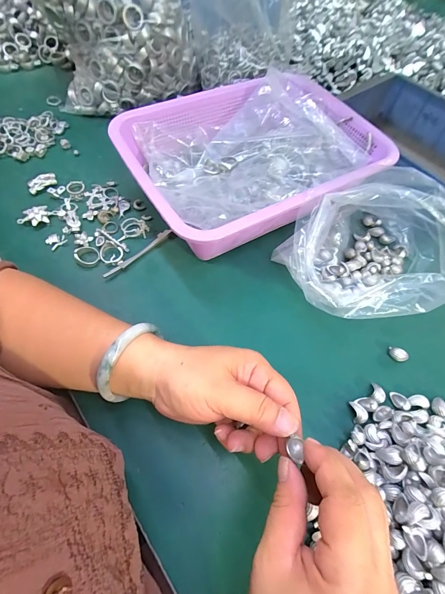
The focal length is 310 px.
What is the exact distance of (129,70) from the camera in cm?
43.8

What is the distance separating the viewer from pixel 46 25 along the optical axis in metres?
0.538

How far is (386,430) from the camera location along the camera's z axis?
0.897 feet

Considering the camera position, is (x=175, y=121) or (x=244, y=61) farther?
(x=244, y=61)

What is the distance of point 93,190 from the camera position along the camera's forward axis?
16.09 inches

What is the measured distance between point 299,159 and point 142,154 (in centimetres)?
20.3

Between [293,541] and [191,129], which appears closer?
[293,541]

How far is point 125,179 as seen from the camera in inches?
16.50

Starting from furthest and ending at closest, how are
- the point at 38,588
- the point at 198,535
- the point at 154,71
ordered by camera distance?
1. the point at 154,71
2. the point at 198,535
3. the point at 38,588

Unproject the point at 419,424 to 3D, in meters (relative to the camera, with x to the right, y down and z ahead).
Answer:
(0.182, 0.118, 0.282)

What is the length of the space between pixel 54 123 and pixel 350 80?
0.527 metres

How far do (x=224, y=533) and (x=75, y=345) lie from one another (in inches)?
7.42

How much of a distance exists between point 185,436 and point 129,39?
1.628 feet

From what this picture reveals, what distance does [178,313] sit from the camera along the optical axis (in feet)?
1.103

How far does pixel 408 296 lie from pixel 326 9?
2.593ft

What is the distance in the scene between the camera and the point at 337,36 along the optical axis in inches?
25.22

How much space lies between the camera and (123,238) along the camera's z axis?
0.375 m

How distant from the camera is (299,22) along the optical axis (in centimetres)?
67.2

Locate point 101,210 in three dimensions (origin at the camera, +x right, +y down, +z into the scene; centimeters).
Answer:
(-15.7, -11.2, 39.4)

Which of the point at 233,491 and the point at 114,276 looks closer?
the point at 233,491

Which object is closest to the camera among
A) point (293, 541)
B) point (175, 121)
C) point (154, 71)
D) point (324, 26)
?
point (293, 541)

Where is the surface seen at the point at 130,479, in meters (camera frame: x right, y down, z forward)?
(-0.076, 0.152, 0.255)

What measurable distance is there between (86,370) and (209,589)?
184 mm
